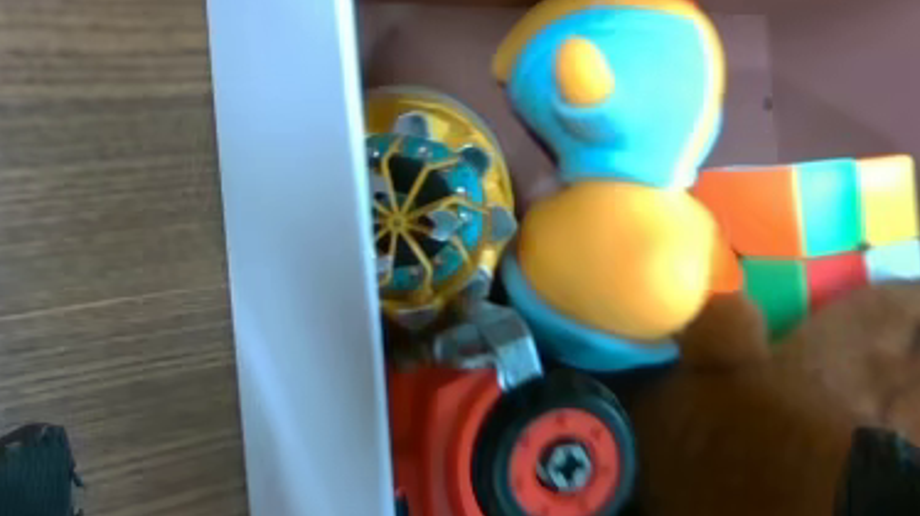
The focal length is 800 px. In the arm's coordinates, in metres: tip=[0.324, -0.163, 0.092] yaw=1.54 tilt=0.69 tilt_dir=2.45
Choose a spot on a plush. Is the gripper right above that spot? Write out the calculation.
Plush: at (913, 362)
Spot straight below the gripper: (390, 430)
Gap right in the picture: about 0.115 m
Gap up in the picture: about 0.003 m
Picture right, in the arm's axes = (cos(yaw), sin(yaw)) = (cos(1.54), sin(1.54)) = (0.031, 1.000)
Picture up, in the arm's axes = (-sin(yaw), cos(yaw)) = (-1.000, 0.031)
Move = gap right * picture right + gap up * picture up = 0.115 * (0.031, 1.000) + 0.003 * (-1.000, 0.031) = (0.001, 0.115) m
New position = tip + move = (0.324, -0.163) + (0.001, 0.115) = (0.325, -0.048) m
Length of the move = sqrt(0.001^2 + 0.115^2) = 0.115 m
Lined up (within 0.02 m)? 0.115 >= 0.02, so no
